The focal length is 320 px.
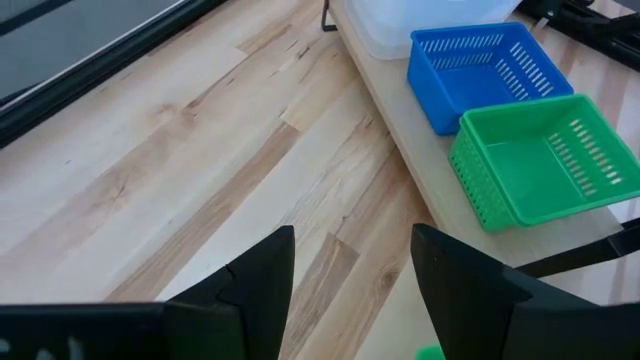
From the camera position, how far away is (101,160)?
333 millimetres

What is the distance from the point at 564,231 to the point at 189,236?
0.381 metres

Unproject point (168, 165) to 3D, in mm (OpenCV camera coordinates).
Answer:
(-165, -19, 344)

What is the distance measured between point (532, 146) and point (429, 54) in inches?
6.17

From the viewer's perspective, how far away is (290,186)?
1.167 ft

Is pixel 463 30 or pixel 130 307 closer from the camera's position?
pixel 130 307

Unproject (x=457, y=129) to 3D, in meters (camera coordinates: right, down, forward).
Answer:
(0.140, -0.056, 0.337)

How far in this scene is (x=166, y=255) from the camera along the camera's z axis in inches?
11.91

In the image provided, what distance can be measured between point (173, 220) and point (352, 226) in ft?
0.594

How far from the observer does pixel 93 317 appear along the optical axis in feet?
0.116

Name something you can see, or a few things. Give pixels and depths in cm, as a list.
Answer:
- blue basket [481, 63]: 39.1 cm
- shelf [398, 105]: 37.3 cm

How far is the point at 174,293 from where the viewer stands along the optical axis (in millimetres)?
289

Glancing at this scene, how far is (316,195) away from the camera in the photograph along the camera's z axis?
0.356 metres

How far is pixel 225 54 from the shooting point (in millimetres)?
427

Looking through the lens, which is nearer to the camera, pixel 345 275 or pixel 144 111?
pixel 345 275

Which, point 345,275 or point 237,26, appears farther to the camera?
point 237,26

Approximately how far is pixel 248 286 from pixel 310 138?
33.2 cm

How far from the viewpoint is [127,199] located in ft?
1.049
